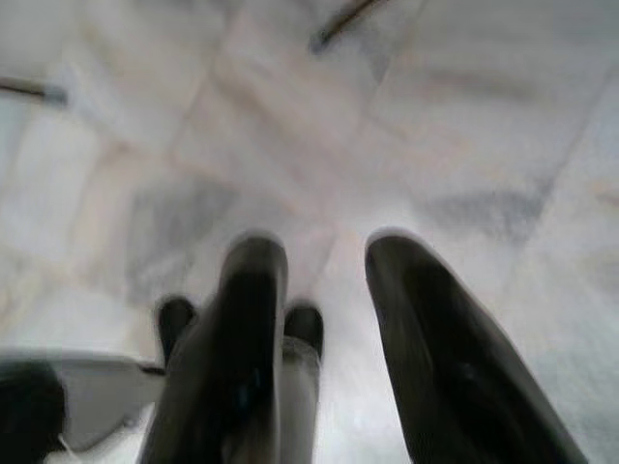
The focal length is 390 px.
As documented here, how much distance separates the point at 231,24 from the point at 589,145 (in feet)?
2.09

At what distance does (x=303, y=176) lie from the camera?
0.66m

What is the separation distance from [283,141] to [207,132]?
0.14m

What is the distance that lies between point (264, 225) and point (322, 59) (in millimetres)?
303

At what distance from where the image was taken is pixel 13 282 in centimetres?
70.2

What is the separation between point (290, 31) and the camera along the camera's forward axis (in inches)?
26.54

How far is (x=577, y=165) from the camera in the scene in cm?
62.2

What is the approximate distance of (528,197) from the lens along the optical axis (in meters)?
0.62

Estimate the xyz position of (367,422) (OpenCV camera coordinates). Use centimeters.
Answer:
(9.0, 30.5, 61.6)

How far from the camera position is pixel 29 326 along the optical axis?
2.276 feet

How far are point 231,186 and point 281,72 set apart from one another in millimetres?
217

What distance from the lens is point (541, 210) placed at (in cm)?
62.0

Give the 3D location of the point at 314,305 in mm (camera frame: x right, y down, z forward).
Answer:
(7, 124, 639)

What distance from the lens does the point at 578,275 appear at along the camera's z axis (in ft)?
2.00

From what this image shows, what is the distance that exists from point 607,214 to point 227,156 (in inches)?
24.65

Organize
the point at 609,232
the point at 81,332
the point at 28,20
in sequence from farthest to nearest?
the point at 28,20 → the point at 81,332 → the point at 609,232

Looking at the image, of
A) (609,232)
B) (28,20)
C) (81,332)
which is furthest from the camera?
(28,20)

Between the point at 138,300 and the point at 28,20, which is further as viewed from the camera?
the point at 28,20

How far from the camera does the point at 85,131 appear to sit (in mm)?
710

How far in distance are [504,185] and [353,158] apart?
0.811 feet

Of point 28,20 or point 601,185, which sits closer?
point 601,185

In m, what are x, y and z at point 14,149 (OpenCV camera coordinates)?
(-0.555, -0.153, 0.725)
